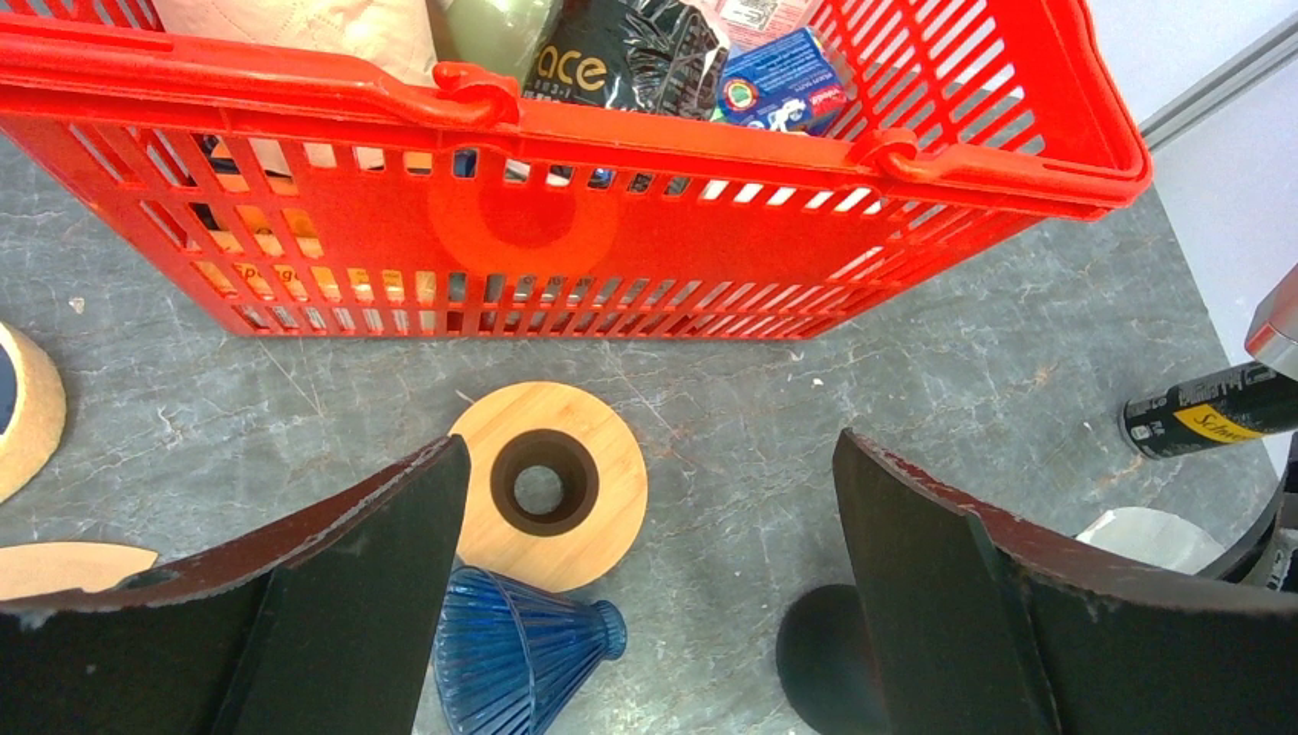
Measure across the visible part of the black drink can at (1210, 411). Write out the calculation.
True span ≈ 5.5 cm
Opposite edges: (1202, 377), (1220, 446)
Span in pixels = √((1220 - 1202)² + (446 - 377)²) = 71 px
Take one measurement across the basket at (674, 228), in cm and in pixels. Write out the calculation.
True span ≈ 42.2 cm
Opposite edges: (46, 169), (1150, 169)
Span in pixels = 1150 - 46 = 1104 px
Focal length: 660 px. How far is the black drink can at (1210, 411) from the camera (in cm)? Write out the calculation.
Distance from the camera = focal length × true span / span in pixels = 660 × 5.5 / 71 = 51.1 cm
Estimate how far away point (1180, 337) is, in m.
0.66
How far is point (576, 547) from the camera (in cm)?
36.4
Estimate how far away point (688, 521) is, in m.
0.42
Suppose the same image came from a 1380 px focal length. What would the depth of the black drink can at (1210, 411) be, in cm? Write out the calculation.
Distance from the camera = focal length × true span / span in pixels = 1380 × 5.5 / 71 = 106.9 cm
